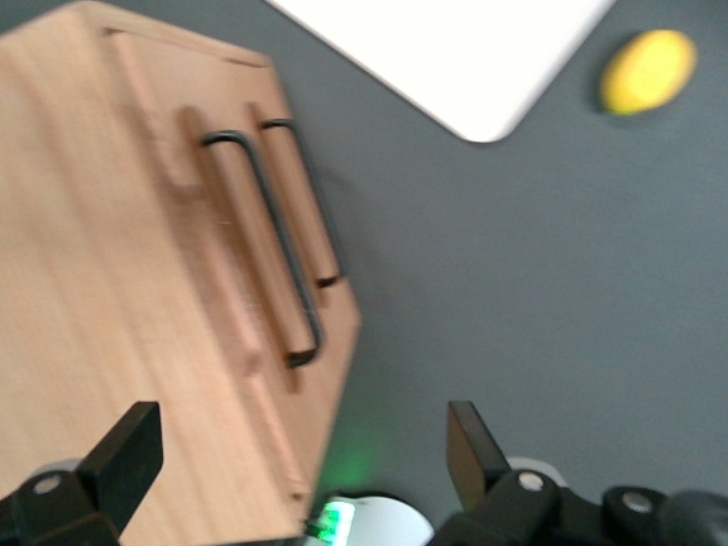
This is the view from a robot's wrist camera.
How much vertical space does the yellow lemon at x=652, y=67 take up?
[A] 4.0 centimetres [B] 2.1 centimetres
A
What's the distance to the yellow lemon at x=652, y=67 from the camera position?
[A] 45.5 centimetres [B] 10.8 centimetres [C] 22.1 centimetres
A
